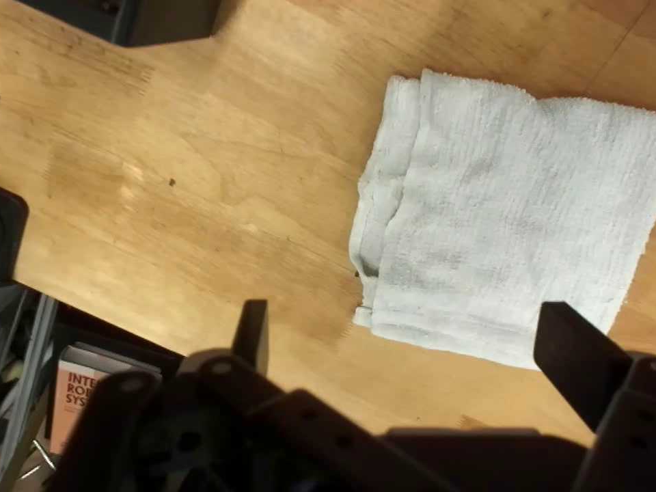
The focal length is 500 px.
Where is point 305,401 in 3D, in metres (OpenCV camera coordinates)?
(-0.004, 0.029, 0.094)

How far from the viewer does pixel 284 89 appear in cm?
34.5

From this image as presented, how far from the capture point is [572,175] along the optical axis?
33.5 centimetres

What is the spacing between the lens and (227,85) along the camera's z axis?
1.135ft

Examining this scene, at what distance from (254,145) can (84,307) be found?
0.713ft

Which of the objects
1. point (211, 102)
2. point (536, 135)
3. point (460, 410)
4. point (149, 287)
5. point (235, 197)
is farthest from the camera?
point (460, 410)

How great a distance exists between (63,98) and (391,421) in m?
0.382

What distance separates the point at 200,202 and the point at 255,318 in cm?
26.2

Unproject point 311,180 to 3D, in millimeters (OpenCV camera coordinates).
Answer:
(-13, -49, 371)

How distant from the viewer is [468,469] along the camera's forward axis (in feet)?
0.284

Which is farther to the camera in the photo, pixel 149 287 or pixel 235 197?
pixel 149 287

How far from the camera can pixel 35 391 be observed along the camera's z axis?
1437 mm

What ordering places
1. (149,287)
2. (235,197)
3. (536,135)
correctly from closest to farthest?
(536,135), (235,197), (149,287)

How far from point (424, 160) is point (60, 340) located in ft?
2.817

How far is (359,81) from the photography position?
0.340 meters

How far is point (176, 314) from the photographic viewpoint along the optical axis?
0.429m

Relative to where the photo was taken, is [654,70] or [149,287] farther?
[149,287]

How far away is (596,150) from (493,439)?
0.967 ft

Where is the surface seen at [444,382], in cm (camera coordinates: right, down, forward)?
(10.1, 11.9, 44.1)

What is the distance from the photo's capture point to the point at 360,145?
1.175 ft

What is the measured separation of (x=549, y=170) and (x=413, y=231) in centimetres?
9.7

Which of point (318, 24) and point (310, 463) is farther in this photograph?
point (318, 24)

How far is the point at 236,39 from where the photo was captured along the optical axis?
33.3cm
